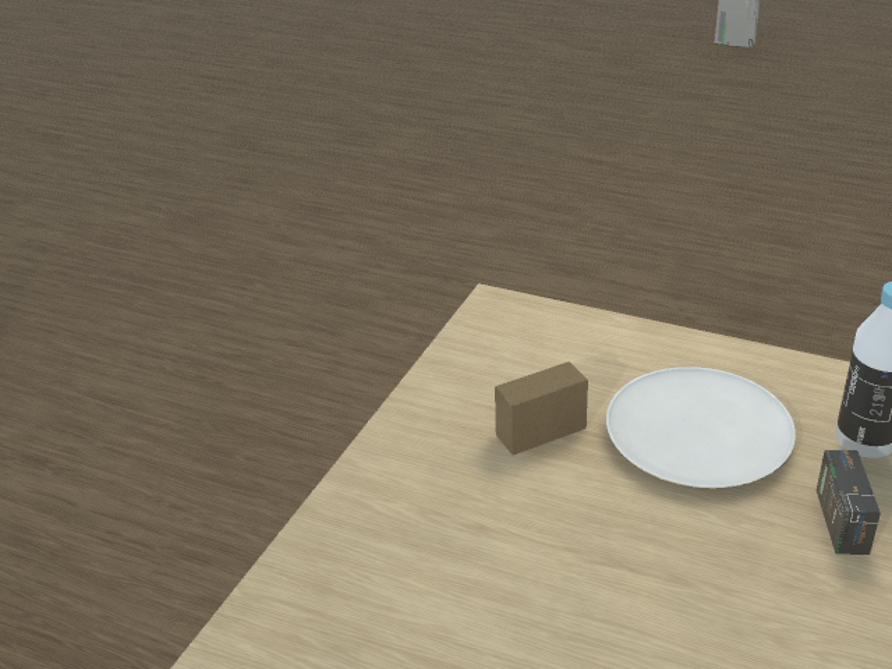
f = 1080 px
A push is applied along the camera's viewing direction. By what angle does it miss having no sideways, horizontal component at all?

Roughly 55 degrees

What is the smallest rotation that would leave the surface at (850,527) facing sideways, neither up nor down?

Roughly 0 degrees

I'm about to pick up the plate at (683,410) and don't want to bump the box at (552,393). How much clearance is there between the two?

Roughly 0.8 inches

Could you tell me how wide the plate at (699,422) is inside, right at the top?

Roughly 7.2 inches

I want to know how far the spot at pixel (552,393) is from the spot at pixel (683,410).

Roughly 6.1 inches

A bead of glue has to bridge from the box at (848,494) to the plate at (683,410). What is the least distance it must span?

Roughly 1.4 inches

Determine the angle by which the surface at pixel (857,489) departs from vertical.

Roughly 90 degrees

